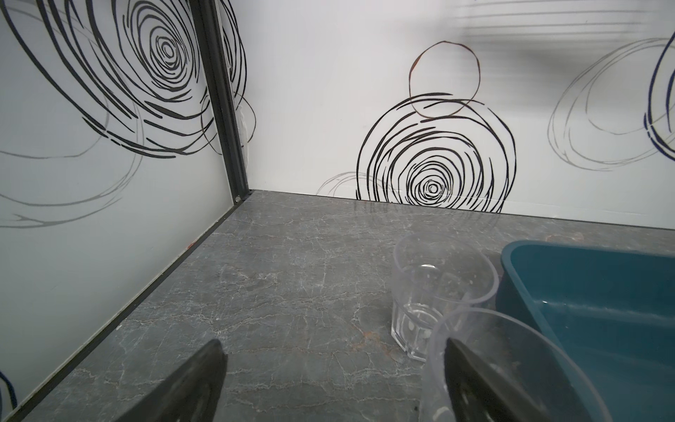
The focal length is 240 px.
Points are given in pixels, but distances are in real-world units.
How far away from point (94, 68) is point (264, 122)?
0.901 ft

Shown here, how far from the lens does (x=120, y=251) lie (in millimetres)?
310

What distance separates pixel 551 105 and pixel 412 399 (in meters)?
0.498

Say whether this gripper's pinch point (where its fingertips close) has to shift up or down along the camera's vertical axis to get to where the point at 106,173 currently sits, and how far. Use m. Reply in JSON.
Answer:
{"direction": "up", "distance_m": 0.099}

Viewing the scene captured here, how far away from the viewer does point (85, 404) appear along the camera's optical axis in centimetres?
19.2

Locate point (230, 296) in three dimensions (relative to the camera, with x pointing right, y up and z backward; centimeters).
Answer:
(-12.6, -9.3, -28.3)

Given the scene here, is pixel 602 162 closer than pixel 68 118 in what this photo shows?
No

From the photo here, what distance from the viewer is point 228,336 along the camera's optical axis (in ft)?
0.794

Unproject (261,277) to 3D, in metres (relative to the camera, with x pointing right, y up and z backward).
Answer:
(-0.097, -0.077, -0.308)

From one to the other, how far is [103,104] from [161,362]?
0.940ft

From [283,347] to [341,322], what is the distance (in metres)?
0.064

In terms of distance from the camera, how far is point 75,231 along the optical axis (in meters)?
0.264

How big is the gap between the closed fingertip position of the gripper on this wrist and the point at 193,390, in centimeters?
4.8

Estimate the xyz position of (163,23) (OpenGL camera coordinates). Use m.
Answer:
(-0.258, 0.268, -0.353)

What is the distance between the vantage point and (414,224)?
42.3 cm

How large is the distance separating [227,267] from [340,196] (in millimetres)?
296

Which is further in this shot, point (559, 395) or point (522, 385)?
point (522, 385)

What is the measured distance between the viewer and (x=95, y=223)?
282 millimetres

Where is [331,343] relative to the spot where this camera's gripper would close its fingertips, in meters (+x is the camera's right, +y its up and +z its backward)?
(-0.003, -0.070, -0.143)

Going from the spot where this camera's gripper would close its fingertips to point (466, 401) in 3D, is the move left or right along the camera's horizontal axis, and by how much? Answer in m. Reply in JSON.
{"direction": "right", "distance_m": 0.045}

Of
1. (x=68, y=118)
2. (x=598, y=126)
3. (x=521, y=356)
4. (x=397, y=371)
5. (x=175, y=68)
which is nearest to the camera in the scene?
(x=521, y=356)

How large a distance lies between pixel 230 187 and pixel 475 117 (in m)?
0.525

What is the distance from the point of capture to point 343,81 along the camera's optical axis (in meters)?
0.453

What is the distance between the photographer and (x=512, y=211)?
1.625ft

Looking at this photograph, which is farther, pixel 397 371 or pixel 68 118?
pixel 68 118

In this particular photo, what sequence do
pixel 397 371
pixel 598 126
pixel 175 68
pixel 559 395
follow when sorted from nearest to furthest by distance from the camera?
pixel 559 395
pixel 397 371
pixel 175 68
pixel 598 126

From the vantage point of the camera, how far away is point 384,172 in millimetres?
512
